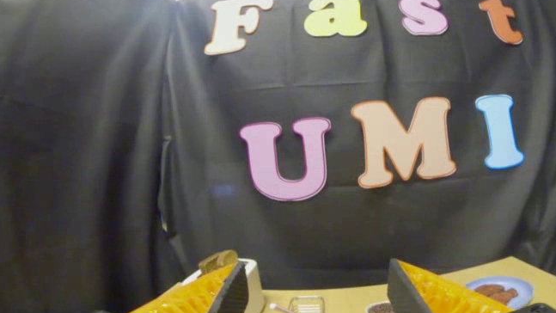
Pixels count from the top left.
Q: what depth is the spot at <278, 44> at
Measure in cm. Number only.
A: 92.8
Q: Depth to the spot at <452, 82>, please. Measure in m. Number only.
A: 0.820
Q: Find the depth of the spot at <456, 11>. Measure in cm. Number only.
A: 83.7
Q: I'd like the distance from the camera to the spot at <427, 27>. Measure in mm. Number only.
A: 852
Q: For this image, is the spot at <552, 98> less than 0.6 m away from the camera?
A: no
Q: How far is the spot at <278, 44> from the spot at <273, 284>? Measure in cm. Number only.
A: 94.9
